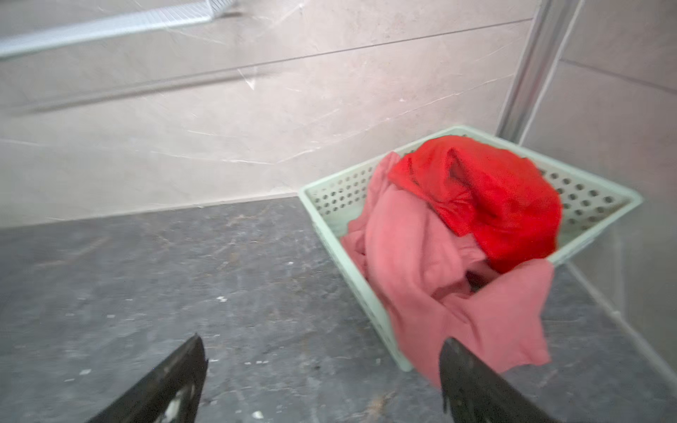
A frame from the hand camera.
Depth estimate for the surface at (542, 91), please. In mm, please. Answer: approximately 378 millimetres
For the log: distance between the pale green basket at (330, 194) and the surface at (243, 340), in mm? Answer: approximately 229 millimetres
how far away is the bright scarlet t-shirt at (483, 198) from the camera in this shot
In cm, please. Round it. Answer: approximately 28 centimetres
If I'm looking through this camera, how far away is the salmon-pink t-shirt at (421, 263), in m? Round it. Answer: approximately 0.24 metres
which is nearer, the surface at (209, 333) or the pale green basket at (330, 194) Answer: the surface at (209, 333)
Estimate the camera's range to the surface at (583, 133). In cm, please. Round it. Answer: approximately 33 centimetres
